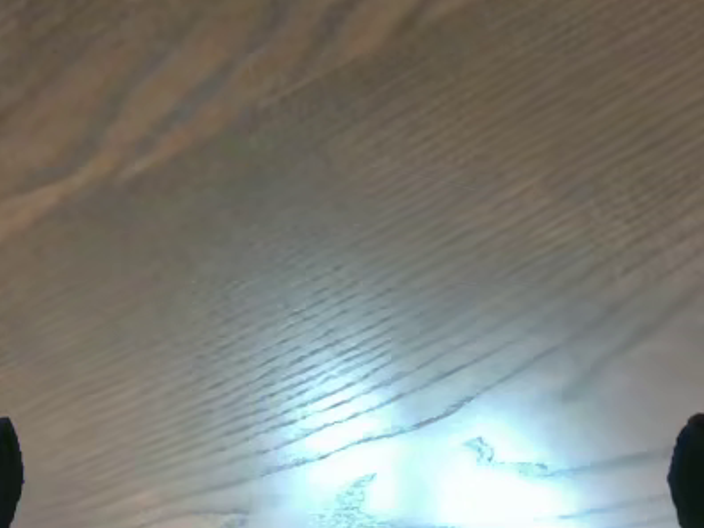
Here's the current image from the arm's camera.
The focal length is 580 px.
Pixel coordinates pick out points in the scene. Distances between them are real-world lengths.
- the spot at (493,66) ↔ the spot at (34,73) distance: 20.5 centimetres
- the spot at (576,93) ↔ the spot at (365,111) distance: 8.7 centimetres
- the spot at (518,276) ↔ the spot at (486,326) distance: 2.7 centimetres
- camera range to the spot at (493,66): 23.3 centimetres
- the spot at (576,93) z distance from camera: 23.1 centimetres
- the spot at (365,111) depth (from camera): 24.5 centimetres
